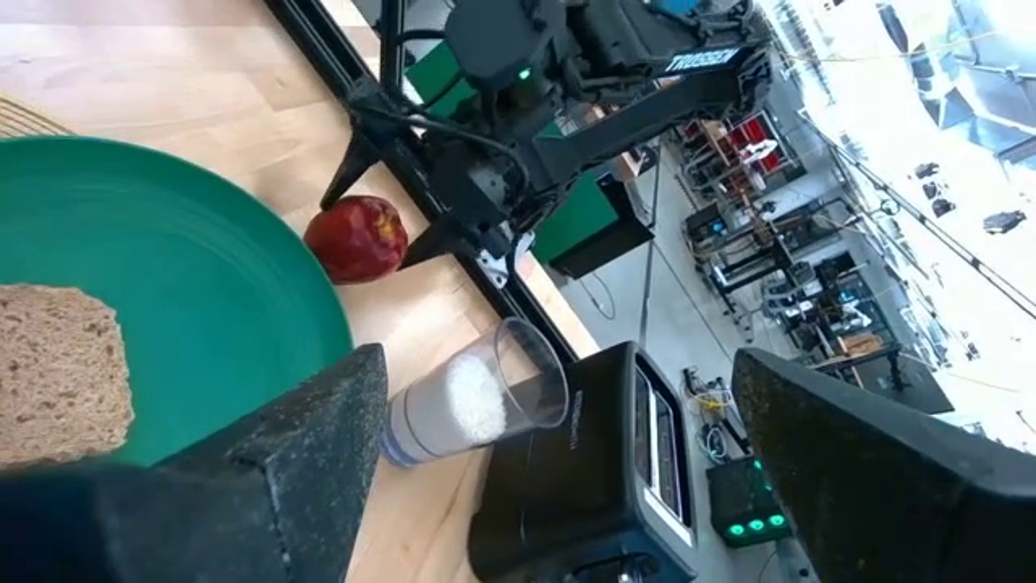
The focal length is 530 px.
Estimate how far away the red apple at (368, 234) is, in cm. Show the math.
Physical size: about 7.4 cm
Edges: (322, 265), (399, 214)
Size in the image = sqrt((399 - 322)^2 + (265 - 214)^2) = 92 px
Depth = focal length * physical size / size in the image = 530 * 7.4 / 92 = 42.6 cm
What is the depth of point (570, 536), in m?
0.409
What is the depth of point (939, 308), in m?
4.128
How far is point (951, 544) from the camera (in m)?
0.060
